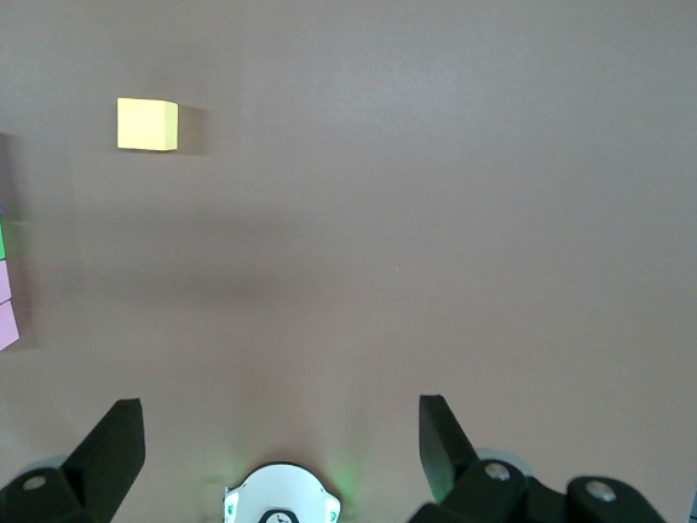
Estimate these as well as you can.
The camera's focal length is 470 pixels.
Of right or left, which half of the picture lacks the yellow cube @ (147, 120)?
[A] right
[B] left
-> [A]
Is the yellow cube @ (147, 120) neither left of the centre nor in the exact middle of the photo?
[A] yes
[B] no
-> [B]
